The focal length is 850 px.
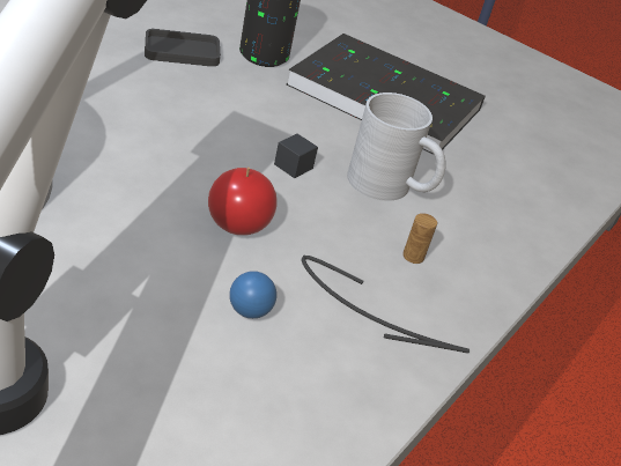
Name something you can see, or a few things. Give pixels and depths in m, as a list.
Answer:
- book [378,71]: 1.127 m
- ball [252,295]: 0.741 m
- cube [295,155]: 0.929 m

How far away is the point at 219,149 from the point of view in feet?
3.151

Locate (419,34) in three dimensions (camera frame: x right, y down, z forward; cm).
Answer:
(16.6, -30.4, 129.1)

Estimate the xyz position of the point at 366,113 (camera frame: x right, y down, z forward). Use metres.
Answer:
(0.060, -0.128, 0.907)

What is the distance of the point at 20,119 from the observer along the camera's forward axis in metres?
0.419

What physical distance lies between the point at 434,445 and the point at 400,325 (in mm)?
911

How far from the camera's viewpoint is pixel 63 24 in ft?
1.511

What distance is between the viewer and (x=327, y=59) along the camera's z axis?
112.5cm

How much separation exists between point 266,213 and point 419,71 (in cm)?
42.6

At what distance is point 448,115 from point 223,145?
0.974 ft

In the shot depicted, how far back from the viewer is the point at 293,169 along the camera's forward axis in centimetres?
94.0

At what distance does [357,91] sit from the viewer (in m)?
1.074

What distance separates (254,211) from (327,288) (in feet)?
0.336

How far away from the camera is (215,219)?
83.0 cm

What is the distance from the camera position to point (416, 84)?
111.8cm
